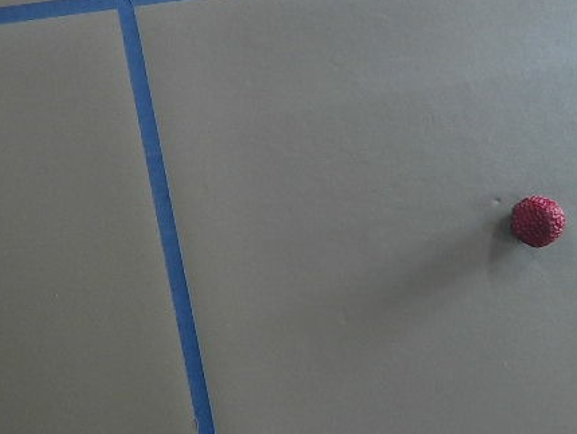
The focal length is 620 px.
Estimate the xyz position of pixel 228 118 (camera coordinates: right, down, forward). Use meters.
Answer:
(-0.036, -0.058, 0.373)

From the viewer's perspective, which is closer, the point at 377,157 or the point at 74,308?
the point at 74,308

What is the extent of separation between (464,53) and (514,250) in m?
0.129

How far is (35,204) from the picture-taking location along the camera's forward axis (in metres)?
0.348

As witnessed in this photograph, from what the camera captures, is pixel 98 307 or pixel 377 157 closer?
pixel 98 307

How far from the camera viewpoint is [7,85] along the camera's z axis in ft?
1.153

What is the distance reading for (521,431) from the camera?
1.276ft

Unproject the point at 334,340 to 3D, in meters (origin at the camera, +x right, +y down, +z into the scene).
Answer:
(0.028, 0.074, 0.373)

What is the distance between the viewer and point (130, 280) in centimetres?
35.5

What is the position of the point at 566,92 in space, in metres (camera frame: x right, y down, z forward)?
(0.180, -0.081, 0.414)

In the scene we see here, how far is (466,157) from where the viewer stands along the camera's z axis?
1.306ft

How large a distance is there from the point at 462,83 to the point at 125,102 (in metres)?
0.209

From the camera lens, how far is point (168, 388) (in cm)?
35.3

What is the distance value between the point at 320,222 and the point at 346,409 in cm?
11.2

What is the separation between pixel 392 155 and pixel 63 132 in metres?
0.196

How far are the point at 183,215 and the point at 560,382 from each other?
0.257m

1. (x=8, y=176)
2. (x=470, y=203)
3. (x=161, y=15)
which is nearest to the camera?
(x=8, y=176)

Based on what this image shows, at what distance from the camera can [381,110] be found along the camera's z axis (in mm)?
390

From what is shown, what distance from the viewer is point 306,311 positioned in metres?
0.372

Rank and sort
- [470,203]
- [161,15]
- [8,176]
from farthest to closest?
[470,203] → [161,15] → [8,176]

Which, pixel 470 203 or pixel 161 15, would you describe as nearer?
pixel 161 15

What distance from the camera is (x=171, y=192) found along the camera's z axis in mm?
362

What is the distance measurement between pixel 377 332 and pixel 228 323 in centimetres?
9.0
